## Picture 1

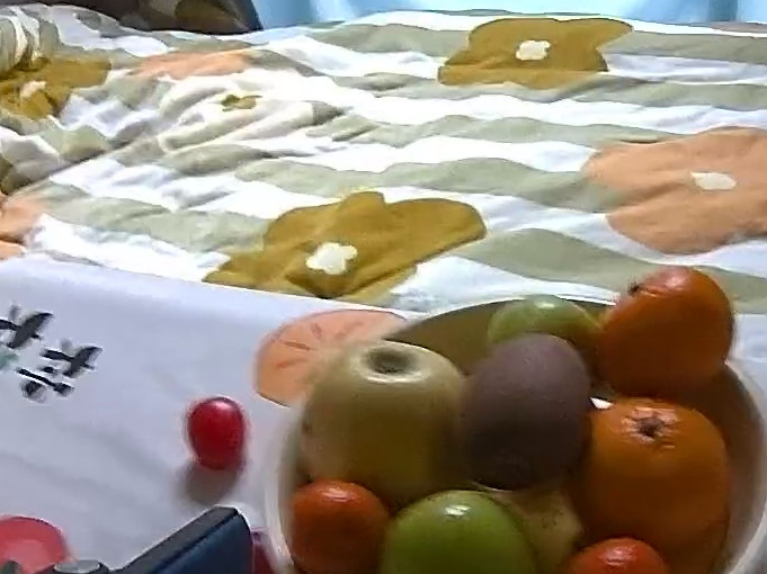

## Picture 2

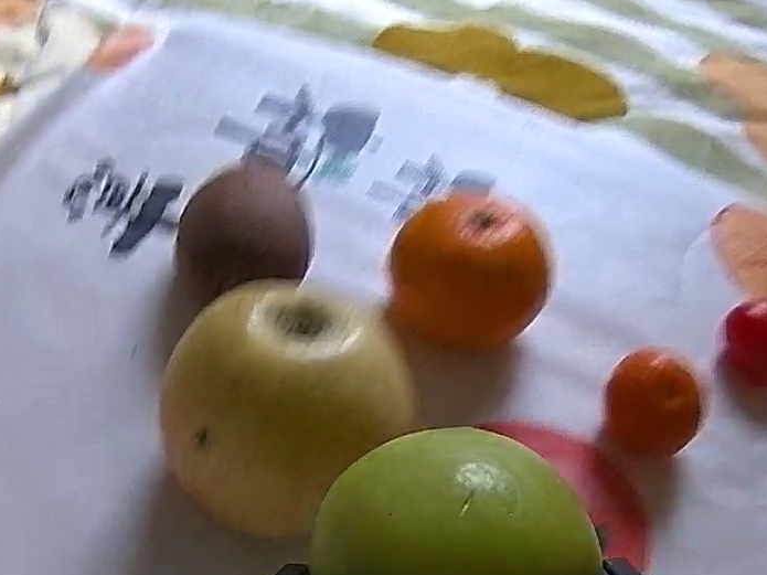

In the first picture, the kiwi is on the right.
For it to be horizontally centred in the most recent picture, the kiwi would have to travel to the right.
